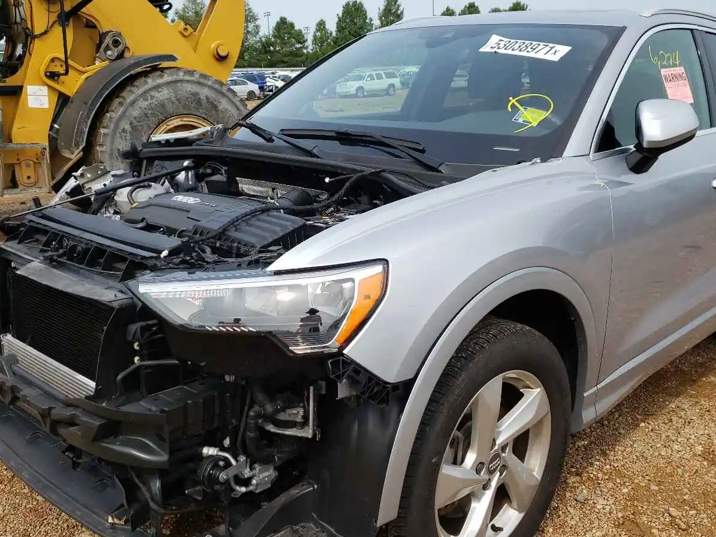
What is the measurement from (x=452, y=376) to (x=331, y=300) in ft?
1.39

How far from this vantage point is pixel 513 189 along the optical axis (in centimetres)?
227

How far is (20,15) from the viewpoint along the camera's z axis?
7.00m

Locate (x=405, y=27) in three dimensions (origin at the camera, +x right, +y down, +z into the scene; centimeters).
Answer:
(23, -116, 364)

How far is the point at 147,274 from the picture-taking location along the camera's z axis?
203cm

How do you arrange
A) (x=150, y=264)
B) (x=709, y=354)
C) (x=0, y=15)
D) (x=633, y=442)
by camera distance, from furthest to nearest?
(x=0, y=15) > (x=709, y=354) > (x=633, y=442) > (x=150, y=264)

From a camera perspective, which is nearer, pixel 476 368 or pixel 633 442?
pixel 476 368

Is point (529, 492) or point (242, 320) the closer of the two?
point (242, 320)

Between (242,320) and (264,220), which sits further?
(264,220)

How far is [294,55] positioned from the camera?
67398 millimetres

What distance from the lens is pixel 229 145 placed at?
310cm

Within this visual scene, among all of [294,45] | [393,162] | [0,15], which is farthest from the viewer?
[294,45]

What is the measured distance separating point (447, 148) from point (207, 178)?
3.40 ft

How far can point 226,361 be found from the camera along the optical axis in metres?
1.87

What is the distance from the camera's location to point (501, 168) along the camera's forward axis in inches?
96.1

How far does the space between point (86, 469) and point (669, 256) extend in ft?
7.16

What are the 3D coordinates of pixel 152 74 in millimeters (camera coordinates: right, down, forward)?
(-1771, -1677, 6594)

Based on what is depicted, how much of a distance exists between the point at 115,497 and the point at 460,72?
6.83 feet

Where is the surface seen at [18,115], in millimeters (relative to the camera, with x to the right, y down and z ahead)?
(-3026, -1358, 6847)

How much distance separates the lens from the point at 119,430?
1.96 metres

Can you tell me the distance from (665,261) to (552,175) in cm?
75

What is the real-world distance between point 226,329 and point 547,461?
1.25 metres

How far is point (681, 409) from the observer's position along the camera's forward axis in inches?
142
